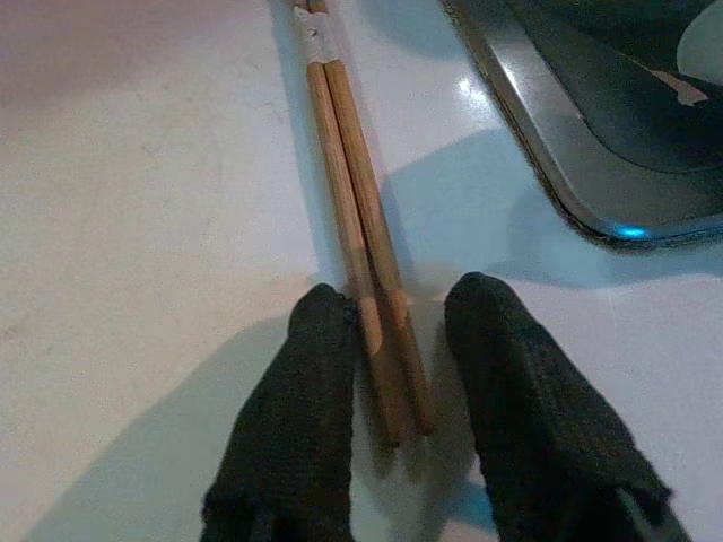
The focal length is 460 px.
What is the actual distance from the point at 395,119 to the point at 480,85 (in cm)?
3.4

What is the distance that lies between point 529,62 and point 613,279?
8.6 cm

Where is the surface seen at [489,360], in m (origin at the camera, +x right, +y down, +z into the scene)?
(0.022, 0.015, 0.080)

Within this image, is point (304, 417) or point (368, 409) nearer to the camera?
point (304, 417)

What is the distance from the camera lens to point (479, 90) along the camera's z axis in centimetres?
15.7

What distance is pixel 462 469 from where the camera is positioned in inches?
3.73

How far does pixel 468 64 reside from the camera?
16.3cm

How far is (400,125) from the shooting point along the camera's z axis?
0.489 feet

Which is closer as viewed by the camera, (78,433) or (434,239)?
(78,433)

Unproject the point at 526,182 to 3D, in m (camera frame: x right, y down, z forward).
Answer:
(0.048, -0.027, 0.136)

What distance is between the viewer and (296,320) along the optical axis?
0.309 feet

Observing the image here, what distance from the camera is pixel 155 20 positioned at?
0.175 metres

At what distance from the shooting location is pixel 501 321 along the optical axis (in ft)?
0.264

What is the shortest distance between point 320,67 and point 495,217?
7.6cm

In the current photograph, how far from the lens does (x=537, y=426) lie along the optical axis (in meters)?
0.063

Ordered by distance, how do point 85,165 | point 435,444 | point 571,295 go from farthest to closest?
point 85,165, point 571,295, point 435,444

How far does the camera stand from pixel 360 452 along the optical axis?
96mm

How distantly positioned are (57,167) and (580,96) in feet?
0.559

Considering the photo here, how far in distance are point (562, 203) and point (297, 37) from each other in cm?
11.4

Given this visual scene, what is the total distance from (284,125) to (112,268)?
0.068m

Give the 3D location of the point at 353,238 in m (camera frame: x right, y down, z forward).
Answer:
(-0.003, -0.009, 0.117)

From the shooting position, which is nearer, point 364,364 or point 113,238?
point 364,364

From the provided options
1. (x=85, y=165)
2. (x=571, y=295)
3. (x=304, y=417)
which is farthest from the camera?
(x=85, y=165)
